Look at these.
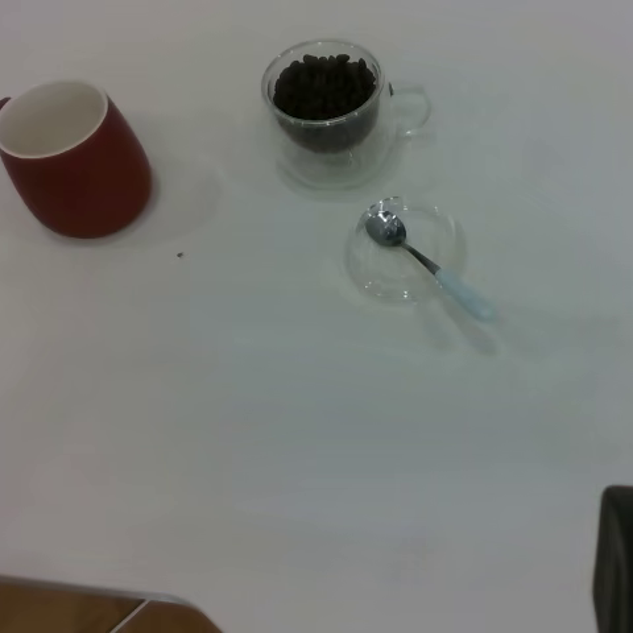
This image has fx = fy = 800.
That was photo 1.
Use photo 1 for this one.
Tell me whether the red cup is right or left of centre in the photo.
Left.
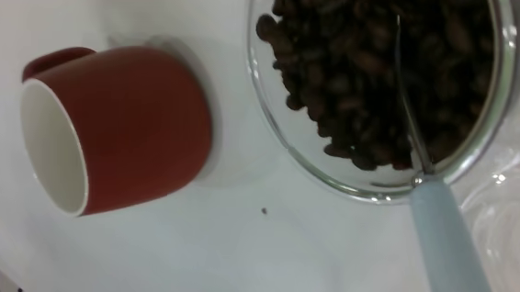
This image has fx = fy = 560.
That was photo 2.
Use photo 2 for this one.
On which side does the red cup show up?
Left.
